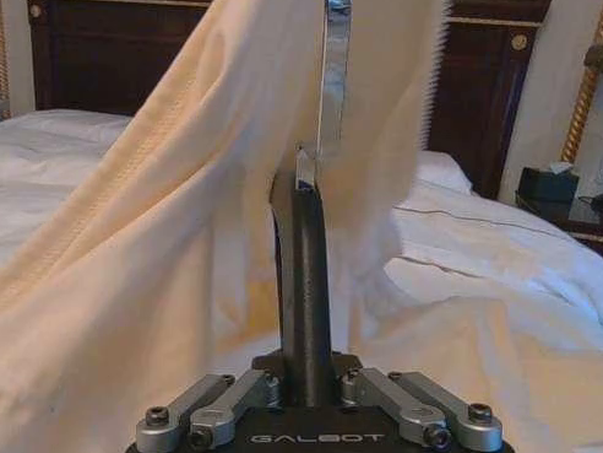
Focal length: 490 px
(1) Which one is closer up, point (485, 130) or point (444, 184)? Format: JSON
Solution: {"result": "point (444, 184)"}
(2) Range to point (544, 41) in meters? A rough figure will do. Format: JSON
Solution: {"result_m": 1.7}
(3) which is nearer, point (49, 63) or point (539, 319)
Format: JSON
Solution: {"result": "point (539, 319)"}
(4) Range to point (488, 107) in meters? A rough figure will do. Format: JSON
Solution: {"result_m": 1.7}
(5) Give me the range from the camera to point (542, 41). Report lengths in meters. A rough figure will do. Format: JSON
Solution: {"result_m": 1.7}
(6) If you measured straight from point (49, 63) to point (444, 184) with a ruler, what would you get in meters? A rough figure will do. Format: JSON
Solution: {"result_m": 1.7}
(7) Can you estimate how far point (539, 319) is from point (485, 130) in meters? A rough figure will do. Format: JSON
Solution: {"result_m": 1.2}
